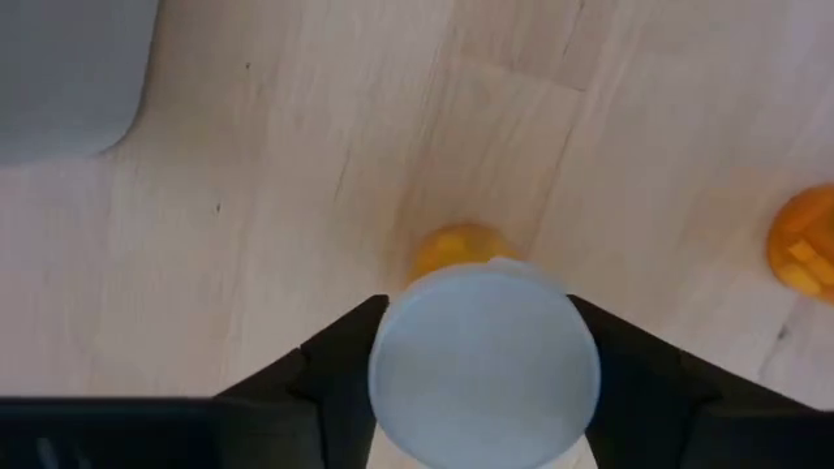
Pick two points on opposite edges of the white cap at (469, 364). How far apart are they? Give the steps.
Physical size ≈ 4.2 cm
Edges: (370, 364), (598, 364)
Size in pixels = 598 − 370 = 228 px
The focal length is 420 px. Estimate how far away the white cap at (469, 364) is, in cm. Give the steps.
Distance from the camera = focal length × physical size / size in pixels = 420 × 4.2 / 228 = 7.7 cm
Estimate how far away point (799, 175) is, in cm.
14.7
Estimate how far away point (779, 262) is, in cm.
14.4
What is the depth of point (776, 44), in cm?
13.7
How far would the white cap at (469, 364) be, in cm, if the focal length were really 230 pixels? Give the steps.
Distance from the camera = focal length × physical size / size in pixels = 230 × 4.2 / 228 = 4.2 cm
